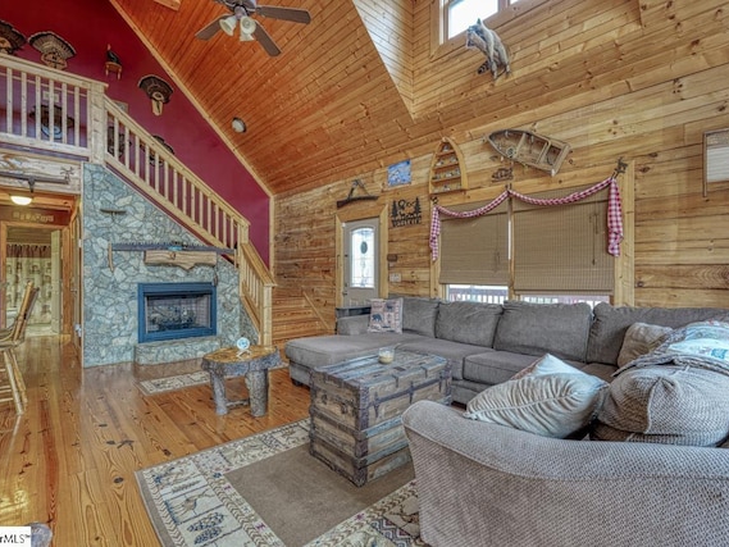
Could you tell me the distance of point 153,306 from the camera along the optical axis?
18.1ft

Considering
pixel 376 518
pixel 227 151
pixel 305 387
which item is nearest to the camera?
pixel 376 518

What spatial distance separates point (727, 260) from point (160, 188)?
7.49 metres

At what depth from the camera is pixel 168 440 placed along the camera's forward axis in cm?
278

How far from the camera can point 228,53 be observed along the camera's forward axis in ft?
18.6

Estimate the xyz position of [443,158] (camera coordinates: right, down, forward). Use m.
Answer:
(1.00, -1.45, 4.65)

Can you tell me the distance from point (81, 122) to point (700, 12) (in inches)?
294

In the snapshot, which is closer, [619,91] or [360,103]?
[619,91]

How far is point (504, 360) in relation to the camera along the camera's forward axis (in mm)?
3045

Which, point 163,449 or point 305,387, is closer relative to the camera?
point 163,449

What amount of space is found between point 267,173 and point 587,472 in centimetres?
741

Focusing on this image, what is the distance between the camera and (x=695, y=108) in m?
2.87

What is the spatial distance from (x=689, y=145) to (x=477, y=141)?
6.51 ft

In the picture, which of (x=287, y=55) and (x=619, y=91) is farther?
(x=287, y=55)

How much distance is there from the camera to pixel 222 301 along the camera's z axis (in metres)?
5.80

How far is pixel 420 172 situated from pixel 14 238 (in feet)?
27.8

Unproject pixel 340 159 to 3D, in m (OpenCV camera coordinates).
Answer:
(-0.38, -1.84, 6.03)

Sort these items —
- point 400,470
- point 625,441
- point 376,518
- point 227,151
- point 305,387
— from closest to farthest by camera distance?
point 625,441 → point 376,518 → point 400,470 → point 305,387 → point 227,151

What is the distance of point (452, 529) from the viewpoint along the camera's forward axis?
1.40 metres

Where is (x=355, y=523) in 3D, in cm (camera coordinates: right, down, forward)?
(-4, 123, 185)

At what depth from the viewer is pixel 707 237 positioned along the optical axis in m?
2.84

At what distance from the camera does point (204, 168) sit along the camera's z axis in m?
7.28

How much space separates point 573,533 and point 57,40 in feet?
27.5
